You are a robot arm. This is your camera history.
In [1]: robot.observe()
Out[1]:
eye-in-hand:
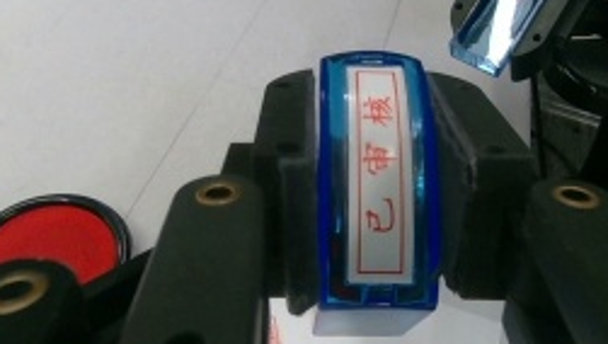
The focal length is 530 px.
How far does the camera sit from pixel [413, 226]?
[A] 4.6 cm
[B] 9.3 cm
B
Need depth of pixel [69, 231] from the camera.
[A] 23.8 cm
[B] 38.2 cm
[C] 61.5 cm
A
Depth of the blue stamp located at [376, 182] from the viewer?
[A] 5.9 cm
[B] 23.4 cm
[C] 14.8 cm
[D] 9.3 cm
D
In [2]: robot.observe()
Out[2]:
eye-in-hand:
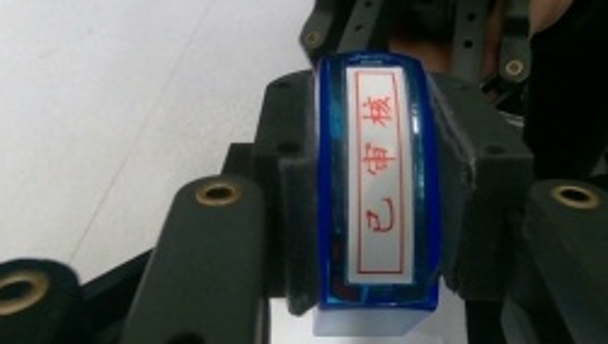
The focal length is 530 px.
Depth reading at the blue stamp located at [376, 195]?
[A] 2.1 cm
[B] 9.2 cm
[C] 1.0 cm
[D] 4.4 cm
B
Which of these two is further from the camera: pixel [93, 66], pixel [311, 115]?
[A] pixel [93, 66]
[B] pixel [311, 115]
A
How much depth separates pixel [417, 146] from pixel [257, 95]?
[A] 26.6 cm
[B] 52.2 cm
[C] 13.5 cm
A
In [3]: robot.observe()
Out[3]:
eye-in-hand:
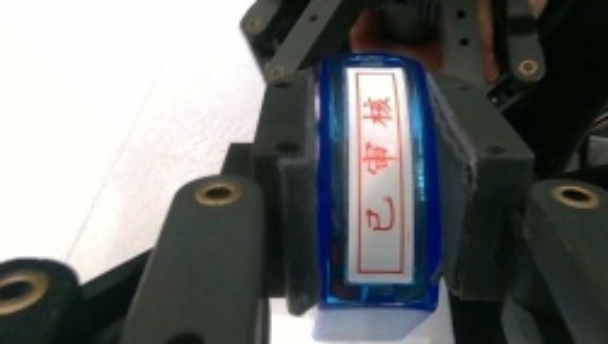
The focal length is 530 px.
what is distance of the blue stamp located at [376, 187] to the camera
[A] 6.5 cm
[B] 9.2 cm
B
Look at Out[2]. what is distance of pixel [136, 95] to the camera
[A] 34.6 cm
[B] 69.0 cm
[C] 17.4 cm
A
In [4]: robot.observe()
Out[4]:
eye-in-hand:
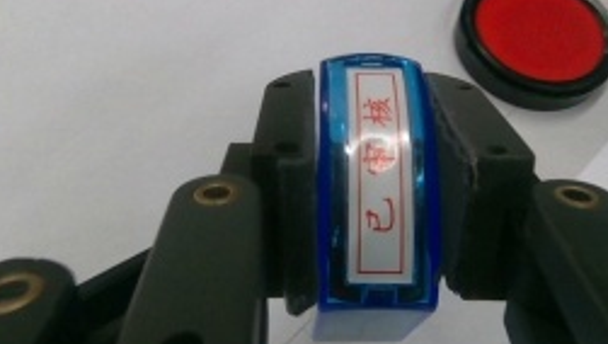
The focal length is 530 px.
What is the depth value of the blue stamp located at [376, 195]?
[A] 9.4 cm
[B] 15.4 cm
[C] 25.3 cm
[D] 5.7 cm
A
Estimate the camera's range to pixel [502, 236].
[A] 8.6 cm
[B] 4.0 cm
A
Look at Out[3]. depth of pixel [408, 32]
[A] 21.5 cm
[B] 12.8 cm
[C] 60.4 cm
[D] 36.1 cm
A
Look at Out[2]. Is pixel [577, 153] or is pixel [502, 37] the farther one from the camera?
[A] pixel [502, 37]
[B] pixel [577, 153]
B
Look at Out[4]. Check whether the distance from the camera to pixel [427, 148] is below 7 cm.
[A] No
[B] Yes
A
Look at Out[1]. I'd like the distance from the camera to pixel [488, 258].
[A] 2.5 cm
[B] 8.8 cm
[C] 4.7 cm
B
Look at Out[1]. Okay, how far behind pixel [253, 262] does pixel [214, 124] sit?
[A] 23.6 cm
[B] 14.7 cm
A
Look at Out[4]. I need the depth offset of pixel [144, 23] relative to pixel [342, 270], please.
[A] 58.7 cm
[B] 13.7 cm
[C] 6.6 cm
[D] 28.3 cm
B
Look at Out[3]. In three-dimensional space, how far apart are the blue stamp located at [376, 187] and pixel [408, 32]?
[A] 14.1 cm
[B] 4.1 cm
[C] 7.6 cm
A
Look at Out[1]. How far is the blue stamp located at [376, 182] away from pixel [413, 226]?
1.0 cm.
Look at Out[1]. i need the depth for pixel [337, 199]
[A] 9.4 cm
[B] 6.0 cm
A
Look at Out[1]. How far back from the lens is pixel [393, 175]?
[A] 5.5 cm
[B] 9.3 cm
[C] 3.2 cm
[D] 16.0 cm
B
